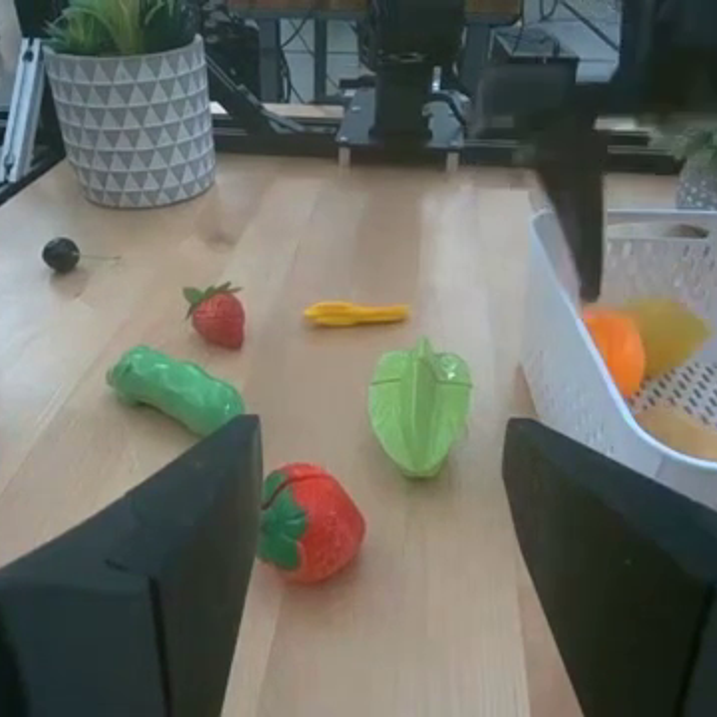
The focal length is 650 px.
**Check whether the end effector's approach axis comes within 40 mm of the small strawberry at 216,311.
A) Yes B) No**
B

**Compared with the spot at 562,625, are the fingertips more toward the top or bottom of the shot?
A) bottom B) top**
B

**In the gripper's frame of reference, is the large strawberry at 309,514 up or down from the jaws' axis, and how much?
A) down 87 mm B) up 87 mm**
A

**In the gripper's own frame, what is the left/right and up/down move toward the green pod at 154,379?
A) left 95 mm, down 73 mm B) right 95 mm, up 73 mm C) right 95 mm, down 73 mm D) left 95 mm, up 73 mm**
A

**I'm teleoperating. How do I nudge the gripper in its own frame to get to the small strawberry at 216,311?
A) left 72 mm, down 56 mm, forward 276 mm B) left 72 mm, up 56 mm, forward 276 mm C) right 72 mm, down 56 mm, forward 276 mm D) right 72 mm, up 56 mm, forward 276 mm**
A

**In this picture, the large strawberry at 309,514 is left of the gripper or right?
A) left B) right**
A

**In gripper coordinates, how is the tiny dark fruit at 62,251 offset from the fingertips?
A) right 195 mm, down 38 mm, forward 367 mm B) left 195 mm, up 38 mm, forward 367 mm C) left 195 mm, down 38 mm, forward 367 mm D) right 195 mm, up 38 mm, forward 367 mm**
C

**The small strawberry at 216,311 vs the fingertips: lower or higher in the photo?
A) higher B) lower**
A

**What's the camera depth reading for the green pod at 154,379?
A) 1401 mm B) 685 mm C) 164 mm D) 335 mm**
D

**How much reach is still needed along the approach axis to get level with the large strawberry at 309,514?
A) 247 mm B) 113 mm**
B

